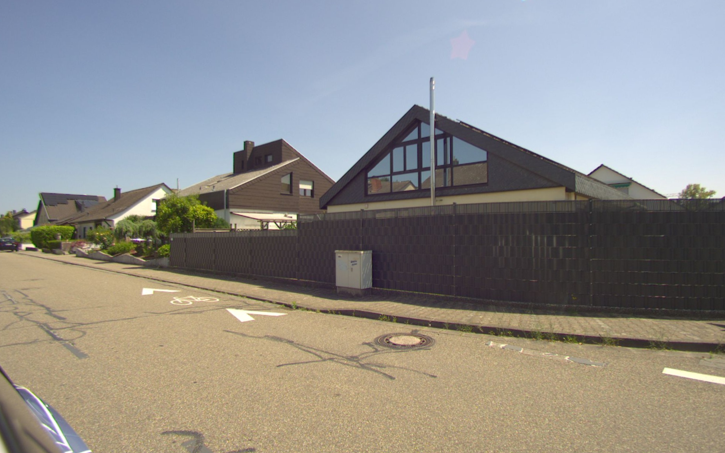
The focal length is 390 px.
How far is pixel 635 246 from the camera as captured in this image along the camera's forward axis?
6628 millimetres

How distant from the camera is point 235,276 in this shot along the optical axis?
500 inches

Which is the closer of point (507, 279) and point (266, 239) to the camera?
point (507, 279)

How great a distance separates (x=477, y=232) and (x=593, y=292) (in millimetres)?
2185

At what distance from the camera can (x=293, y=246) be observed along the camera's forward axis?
11.3m

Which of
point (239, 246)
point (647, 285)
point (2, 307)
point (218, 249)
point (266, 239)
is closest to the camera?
point (647, 285)

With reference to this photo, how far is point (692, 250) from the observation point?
6.44 meters

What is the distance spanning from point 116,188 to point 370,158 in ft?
138

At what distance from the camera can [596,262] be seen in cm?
668

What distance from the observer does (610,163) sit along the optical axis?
32.7m

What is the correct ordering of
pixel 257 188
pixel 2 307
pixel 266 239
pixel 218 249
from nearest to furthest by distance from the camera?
1. pixel 2 307
2. pixel 266 239
3. pixel 218 249
4. pixel 257 188

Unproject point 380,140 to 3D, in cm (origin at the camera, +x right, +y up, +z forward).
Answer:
(82, 379, 1771)

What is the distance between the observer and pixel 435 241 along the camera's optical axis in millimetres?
8129

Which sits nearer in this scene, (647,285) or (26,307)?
(647,285)

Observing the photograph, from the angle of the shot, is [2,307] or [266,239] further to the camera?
[266,239]

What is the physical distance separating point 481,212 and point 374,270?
9.49 feet

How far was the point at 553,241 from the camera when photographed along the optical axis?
272 inches

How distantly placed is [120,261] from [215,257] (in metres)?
10.3

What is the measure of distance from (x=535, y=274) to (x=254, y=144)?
2663 cm

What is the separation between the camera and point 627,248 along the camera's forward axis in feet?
21.7

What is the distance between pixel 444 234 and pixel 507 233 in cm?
128

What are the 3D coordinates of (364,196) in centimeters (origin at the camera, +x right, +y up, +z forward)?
(10, 141, 1872)

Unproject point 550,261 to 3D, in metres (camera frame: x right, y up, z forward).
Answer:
(3.32, -0.60, 6.92)
